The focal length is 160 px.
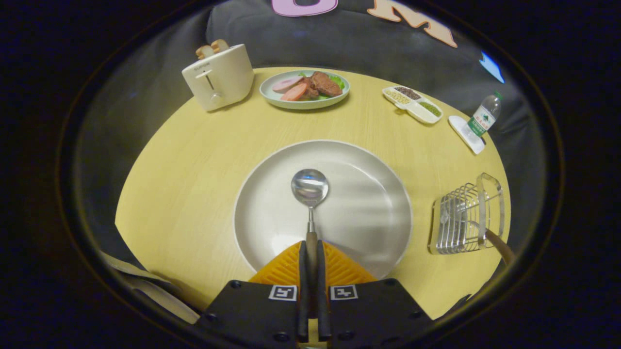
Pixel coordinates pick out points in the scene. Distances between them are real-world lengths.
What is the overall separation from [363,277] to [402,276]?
140mm

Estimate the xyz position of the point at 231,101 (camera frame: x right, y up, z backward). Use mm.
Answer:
(-204, 226, -306)

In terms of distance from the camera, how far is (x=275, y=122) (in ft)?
0.942

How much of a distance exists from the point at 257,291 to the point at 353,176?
19.3 cm

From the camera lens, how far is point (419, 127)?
286 mm

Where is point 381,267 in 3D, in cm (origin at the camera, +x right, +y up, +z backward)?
(7.6, -11.3, -14.2)

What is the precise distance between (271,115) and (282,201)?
22.0cm

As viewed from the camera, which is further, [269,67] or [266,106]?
[269,67]

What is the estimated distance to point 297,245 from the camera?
13.2 centimetres

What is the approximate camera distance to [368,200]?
0.653 feet

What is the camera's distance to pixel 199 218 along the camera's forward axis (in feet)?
0.641

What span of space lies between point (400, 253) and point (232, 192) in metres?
0.243

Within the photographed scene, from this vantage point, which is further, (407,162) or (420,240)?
(407,162)

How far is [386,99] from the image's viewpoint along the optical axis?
1.117ft

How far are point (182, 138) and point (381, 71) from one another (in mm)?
710

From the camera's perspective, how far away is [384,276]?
12.9 centimetres

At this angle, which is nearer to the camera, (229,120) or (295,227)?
(295,227)

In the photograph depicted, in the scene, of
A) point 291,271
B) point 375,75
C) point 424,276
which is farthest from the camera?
point 375,75

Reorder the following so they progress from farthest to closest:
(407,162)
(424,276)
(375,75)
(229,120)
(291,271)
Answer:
1. (375,75)
2. (229,120)
3. (407,162)
4. (424,276)
5. (291,271)

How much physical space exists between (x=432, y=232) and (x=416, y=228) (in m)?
0.034

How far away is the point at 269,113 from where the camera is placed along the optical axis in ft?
0.997

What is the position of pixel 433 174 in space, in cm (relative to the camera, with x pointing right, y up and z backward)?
(21.7, 1.3, -22.8)

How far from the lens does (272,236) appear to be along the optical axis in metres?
0.179
